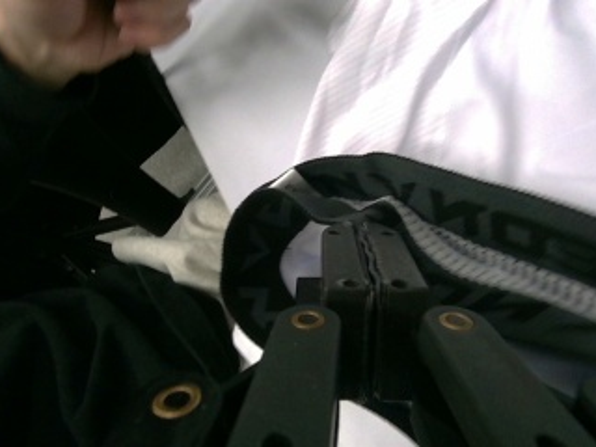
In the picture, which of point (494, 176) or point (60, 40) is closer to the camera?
point (494, 176)

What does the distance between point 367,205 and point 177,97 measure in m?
0.229

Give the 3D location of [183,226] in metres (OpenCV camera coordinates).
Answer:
(-0.106, 0.003, 0.383)

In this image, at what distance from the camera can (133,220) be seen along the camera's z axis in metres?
0.515

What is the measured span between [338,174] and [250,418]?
111 mm

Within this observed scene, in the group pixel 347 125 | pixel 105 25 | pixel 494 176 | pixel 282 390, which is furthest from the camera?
pixel 105 25

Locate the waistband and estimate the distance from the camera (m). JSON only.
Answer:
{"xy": [518, 241], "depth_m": 0.105}

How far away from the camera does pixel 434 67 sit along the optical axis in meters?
0.144

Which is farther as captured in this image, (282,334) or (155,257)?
(155,257)

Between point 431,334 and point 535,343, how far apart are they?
46 millimetres

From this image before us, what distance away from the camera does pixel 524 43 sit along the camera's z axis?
138 mm

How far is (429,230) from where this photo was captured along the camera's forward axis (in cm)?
13.0

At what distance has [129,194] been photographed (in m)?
0.486

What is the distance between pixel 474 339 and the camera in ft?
0.205

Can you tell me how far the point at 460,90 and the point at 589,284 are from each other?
8.2 cm

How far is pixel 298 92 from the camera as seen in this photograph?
0.742 ft

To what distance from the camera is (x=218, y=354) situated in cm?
28.2

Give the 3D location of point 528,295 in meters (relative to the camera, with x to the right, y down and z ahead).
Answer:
(0.058, 0.018, 0.099)
